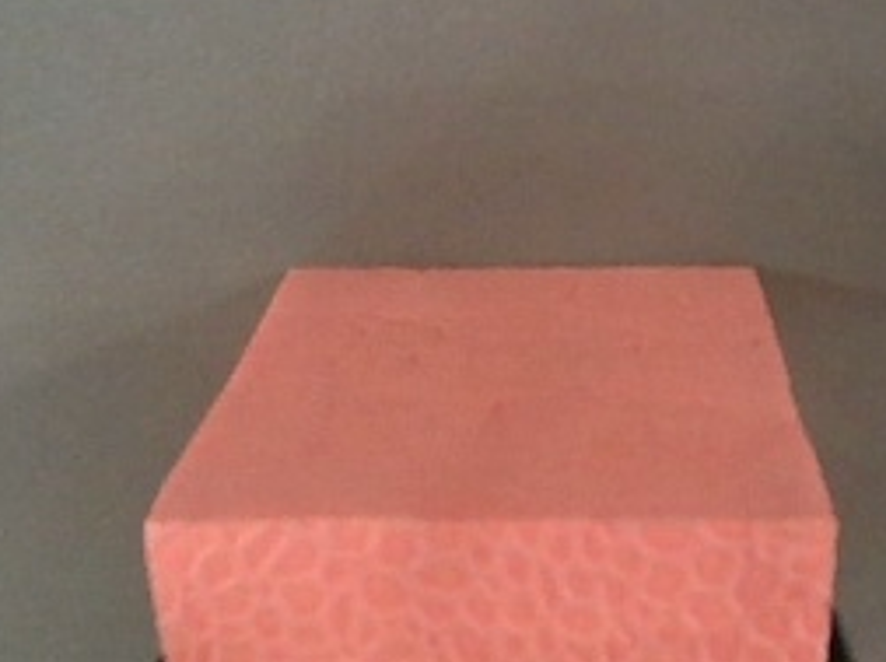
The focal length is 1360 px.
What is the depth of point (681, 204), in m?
0.168
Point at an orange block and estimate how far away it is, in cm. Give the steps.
Pixel: (495, 527)
Edge pixels: (162, 644), (824, 644)
Size in the image = 824 - 162 = 662 px
Physical size ≈ 5.7 cm
Depth = focal length · physical size / size in the image = 1360 · 5.7 / 662 = 11.7 cm
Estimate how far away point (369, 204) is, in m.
0.169
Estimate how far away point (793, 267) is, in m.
0.172
